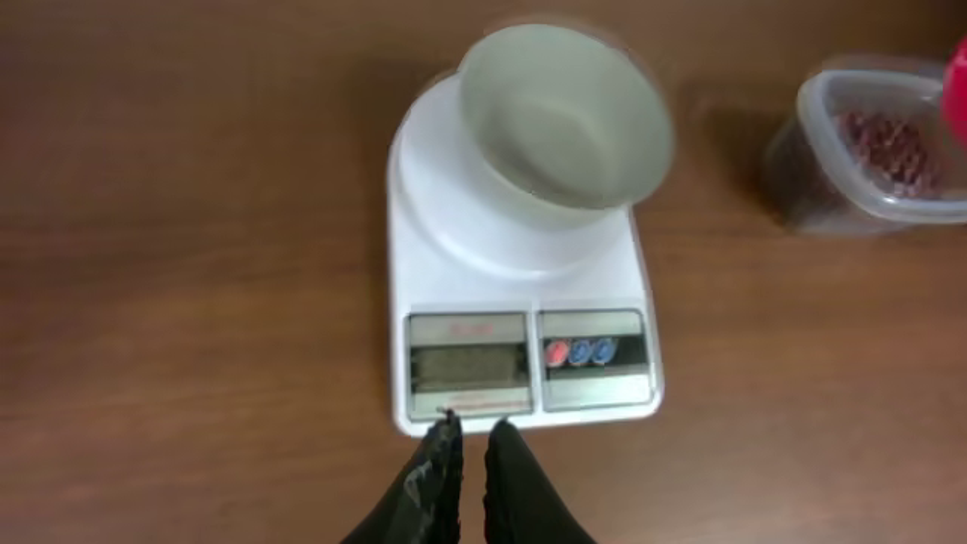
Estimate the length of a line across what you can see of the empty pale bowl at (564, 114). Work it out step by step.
Physical size: about 12.0 cm
Edges: (459, 67), (670, 166)
Apparent size = sqrt((670 - 459)^2 + (166 - 67)^2) = 233 px
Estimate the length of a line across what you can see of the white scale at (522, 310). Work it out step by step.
Physical size: about 15.5 cm
Edges: (389, 260), (638, 239)
Apparent size = sqrt((638 - 389)^2 + (260 - 239)^2) = 250 px
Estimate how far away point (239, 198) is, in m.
0.285
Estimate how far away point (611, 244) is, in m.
0.301
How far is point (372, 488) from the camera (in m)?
0.244
